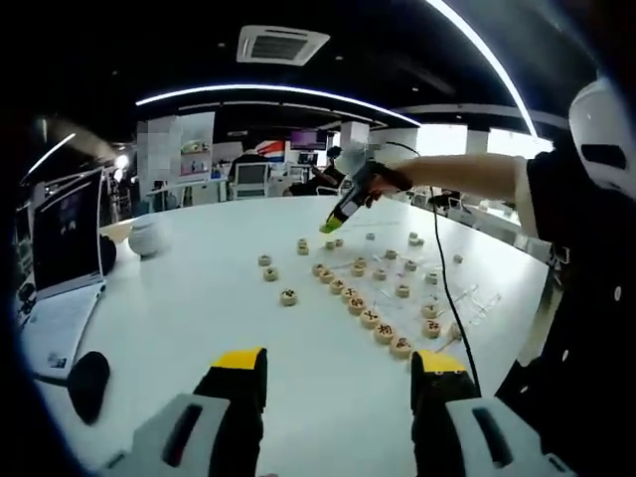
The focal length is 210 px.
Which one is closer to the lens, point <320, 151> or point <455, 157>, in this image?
point <455, 157>
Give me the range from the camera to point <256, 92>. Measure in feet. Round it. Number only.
11
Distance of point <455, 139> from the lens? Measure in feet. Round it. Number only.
12
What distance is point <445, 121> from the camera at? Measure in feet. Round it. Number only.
12
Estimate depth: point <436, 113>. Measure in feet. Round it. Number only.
12
